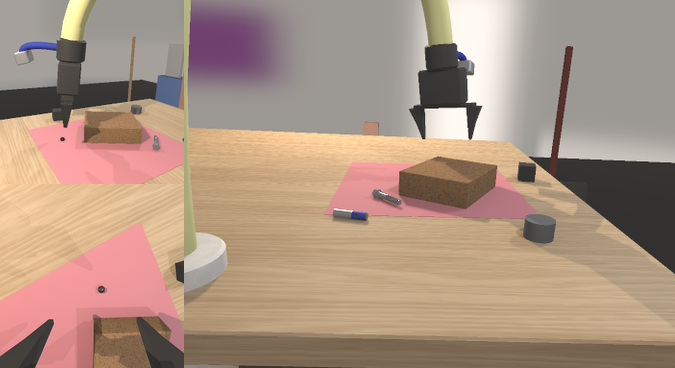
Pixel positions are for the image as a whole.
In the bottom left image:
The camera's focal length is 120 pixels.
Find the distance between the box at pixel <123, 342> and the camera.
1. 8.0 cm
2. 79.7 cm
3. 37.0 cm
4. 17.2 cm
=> 4
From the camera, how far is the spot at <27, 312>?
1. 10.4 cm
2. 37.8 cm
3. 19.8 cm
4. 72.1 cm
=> 3
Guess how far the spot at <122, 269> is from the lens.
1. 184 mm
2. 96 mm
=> 1
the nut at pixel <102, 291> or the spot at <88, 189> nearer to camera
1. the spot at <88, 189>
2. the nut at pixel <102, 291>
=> 1
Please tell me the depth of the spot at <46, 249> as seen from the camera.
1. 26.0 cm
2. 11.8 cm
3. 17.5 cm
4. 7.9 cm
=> 3
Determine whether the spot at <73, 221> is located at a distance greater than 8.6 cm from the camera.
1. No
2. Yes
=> 2
